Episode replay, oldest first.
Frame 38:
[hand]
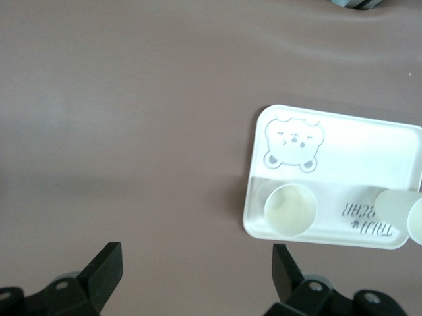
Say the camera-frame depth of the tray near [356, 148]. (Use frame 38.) Depth: 17.1 inches.
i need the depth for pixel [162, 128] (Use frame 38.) 15.8 inches from the camera.
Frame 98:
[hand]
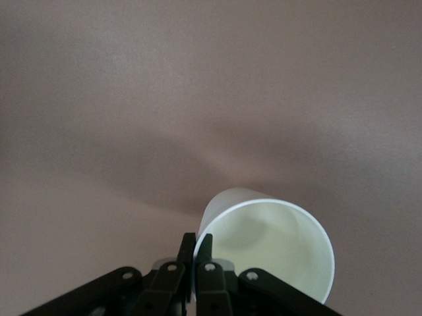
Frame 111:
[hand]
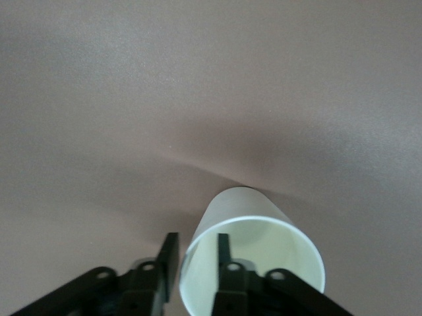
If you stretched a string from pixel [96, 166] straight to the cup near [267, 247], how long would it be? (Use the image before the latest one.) Looks like 7.3 inches.
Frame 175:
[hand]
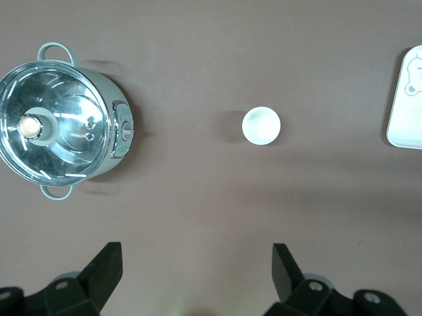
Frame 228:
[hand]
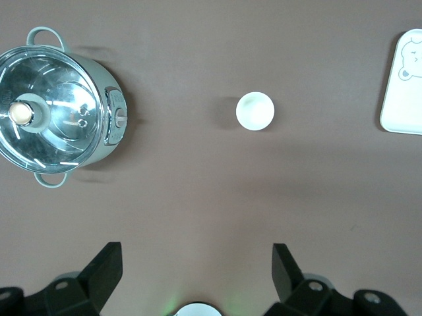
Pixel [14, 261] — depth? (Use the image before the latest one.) Approximately 27.3 inches.
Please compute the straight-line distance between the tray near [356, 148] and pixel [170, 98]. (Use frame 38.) Roughly 12.7 inches in a straight line.
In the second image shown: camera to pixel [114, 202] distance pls About 10.6 inches.
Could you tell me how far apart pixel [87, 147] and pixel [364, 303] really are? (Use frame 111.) approx 11.1 inches
